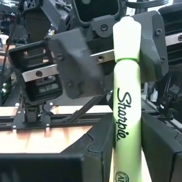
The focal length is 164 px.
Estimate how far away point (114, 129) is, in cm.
9.6
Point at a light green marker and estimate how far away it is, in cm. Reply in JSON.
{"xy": [124, 101], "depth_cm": 10.0}
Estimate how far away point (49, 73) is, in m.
0.160
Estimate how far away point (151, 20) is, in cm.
14.2
